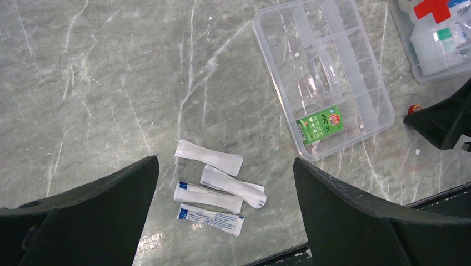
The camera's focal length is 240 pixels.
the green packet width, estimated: 0.033 meters
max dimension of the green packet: 0.058 meters
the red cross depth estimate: 0.316 meters
